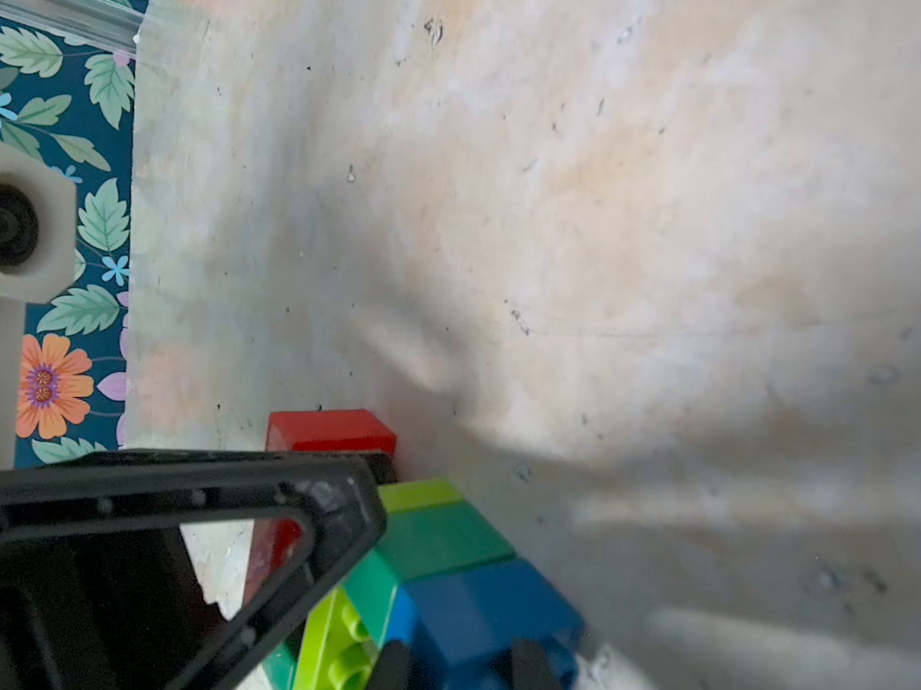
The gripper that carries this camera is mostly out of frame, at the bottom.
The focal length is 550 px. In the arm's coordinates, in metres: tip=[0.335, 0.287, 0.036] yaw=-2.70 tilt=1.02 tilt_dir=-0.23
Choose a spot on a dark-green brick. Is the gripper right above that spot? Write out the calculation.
Dark-green brick: pixel (443, 536)
Spot straight below the gripper: (551, 634)
Gap right in the picture ≈ -0.016 m
Gap up in the picture ≈ 0.017 m
Picture right, in the arm's axes = (cos(yaw), sin(yaw)) = (cos(-2.70), sin(-2.70)) = (-0.904, -0.427)
Picture up, in the arm's axes = (-sin(yaw), cos(yaw)) = (0.427, -0.904)
Move = gap right * picture right + gap up * picture up = -0.016 * (-0.904, -0.427) + 0.017 * (0.427, -0.904) = (0.022, -0.009) m
Target = tip + move = (0.335, 0.287) + (0.022, -0.009) = (0.357, 0.278) m
Length of the move = sqrt(0.022^2 + (-0.009)^2) = 0.024 m
Lined up (within 0.02 m)? 0.024 >= 0.02, so no
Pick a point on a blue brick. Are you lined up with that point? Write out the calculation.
Blue brick: pixel (474, 610)
Spot straight below the gripper: (551, 634)
Gap right in the picture ≈ 0.001 m
Gap up in the picture ≈ 0.009 m
Picture right, in the arm's axes = (cos(yaw), sin(yaw)) = (cos(-2.70), sin(-2.70)) = (-0.904, -0.427)
Picture up, in the arm's axes = (-sin(yaw), cos(yaw)) = (0.427, -0.904)
Move = gap right * picture right + gap up * picture up = 0.001 * (-0.904, -0.427) + 0.009 * (0.427, -0.904) = (0.003, -0.009) m
Target = tip + move = (0.335, 0.287) + (0.003, -0.009) = (0.338, 0.278) m
Length of the move = sqrt(0.003^2 + (-0.009)^2) = 0.009 m
Lined up (within 0.02 m)? 0.009 < 0.02, so yes
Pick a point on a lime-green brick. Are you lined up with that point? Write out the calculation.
Lime-green brick: pixel (338, 678)
Spot straight below the gripper: (551, 634)
Gap right in the picture ≈ -0.033 m
Gap up in the picture ≈ -0.012 m
Picture right, in the arm's axes = (cos(yaw), sin(yaw)) = (cos(-2.70), sin(-2.70)) = (-0.904, -0.427)
Picture up, in the arm's axes = (-sin(yaw), cos(yaw)) = (0.427, -0.904)
Move = gap right * picture right + gap up * picture up = -0.033 * (-0.904, -0.427) + (-0.012) * (0.427, -0.904) = (0.025, 0.025) m
Target = tip + move = (0.335, 0.287) + (0.025, 0.025) = (0.360, 0.312) m
Length of the move = sqrt(0.025^2 + 0.025^2) = 0.035 m
Lined up (within 0.02 m)? 0.035 >= 0.02, so no
